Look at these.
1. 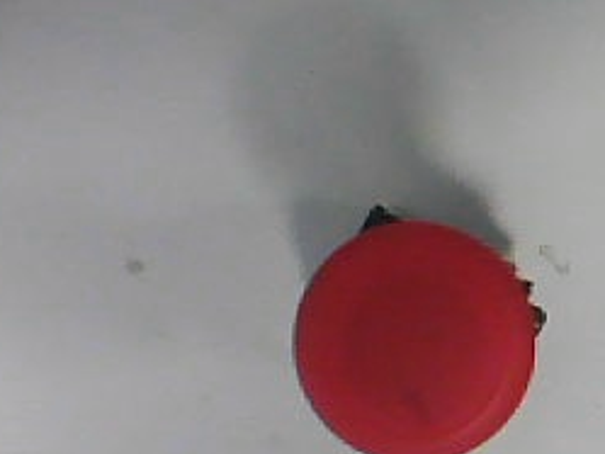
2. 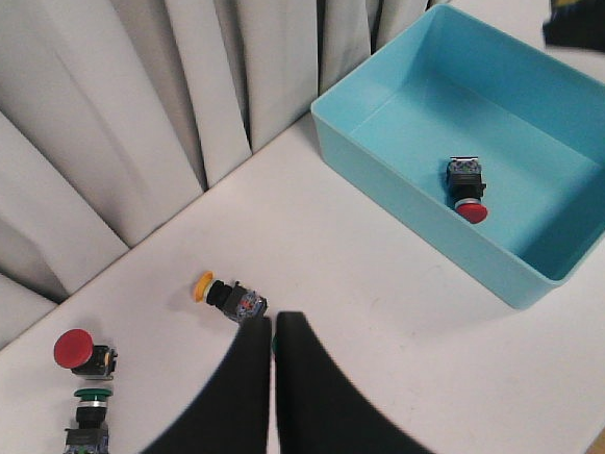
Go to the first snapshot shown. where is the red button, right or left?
right
